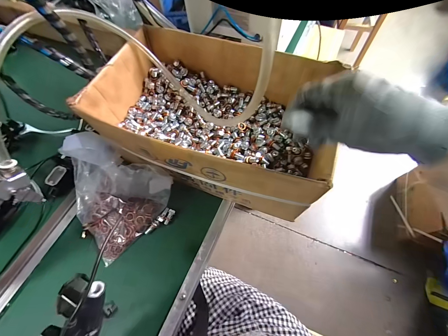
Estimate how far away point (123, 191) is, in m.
0.31
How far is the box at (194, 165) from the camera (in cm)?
36.7
